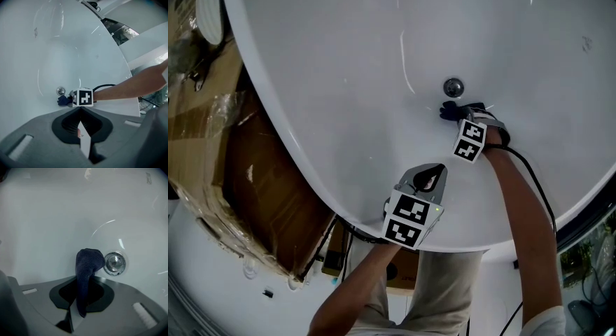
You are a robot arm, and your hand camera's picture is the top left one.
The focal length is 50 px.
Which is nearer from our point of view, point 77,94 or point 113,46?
point 77,94

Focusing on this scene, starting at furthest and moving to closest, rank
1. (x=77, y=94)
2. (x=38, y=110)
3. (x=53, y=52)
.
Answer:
(x=53, y=52) → (x=38, y=110) → (x=77, y=94)

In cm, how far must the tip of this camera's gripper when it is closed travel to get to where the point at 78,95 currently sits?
6.5

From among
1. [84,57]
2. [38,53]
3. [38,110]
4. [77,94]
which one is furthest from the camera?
[84,57]

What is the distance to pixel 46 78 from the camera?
12.15 inches

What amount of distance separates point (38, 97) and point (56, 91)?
13.5cm

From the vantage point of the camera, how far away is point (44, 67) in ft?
1.036

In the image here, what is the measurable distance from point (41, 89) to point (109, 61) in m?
0.554

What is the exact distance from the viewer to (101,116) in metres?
0.066

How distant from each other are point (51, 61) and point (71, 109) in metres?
0.454

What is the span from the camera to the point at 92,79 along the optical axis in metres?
0.429

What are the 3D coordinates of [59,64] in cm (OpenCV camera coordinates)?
(-22.6, -18.0, 40.6)

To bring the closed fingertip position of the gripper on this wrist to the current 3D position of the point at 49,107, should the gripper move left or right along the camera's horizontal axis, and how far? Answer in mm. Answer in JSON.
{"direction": "left", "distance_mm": 233}

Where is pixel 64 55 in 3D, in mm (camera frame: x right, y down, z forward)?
(-210, -309, 462)

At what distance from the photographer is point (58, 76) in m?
0.373

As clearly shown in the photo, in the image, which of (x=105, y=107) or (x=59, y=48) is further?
(x=59, y=48)

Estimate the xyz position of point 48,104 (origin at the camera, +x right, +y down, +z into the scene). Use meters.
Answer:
(-0.239, 0.139, 0.277)

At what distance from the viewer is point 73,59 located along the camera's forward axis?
51.5 centimetres

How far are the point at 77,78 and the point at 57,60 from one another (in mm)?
262

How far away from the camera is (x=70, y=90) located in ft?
1.319

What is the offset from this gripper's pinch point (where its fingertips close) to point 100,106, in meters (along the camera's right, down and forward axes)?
(0.120, 0.110, 0.216)

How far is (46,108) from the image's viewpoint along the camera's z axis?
0.261m

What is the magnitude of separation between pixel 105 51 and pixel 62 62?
42.1 centimetres

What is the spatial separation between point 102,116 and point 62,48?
681mm

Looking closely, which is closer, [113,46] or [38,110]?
[38,110]

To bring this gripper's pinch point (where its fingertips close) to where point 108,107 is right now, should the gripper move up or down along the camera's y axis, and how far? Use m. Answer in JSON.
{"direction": "down", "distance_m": 0.104}

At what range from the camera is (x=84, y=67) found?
1.647 feet
